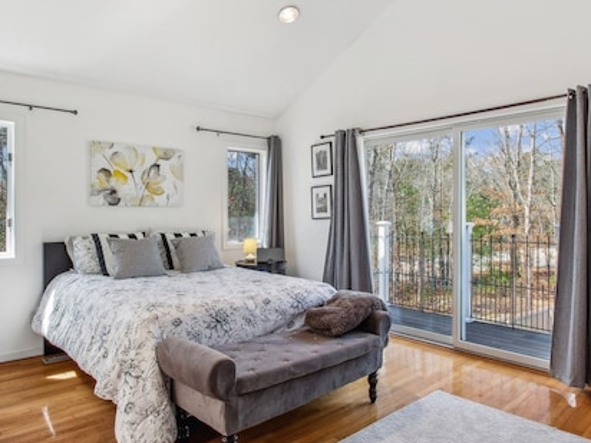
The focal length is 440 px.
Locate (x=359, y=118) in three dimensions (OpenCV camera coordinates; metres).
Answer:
(0.70, -1.12, 4.68)

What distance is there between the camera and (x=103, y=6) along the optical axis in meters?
3.42

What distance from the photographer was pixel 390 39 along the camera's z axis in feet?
14.1

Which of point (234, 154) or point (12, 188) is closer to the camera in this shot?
point (12, 188)

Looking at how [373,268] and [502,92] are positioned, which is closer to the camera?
[502,92]

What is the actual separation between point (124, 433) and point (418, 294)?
2988mm

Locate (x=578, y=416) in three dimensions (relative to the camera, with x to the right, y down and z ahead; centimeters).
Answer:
(175, 120, 264)

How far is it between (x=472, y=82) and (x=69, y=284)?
12.3 feet

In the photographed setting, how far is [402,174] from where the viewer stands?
4463 millimetres

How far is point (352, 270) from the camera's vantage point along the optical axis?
4591 mm

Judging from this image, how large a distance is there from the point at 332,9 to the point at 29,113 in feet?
9.38

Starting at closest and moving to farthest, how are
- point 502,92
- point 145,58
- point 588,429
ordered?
point 588,429 → point 502,92 → point 145,58

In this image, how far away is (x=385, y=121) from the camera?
443cm

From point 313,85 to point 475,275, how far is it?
9.28 ft

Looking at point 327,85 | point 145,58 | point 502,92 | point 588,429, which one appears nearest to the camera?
point 588,429

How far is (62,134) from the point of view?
165 inches

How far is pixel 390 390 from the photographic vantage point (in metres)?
3.12

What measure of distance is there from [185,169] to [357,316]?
9.37 feet

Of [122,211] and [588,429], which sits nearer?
[588,429]

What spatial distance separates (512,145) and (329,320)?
2.18 m

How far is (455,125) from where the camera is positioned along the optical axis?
388 cm

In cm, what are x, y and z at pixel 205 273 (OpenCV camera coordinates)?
(-81, 47, 416)

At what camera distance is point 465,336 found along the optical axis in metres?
3.94
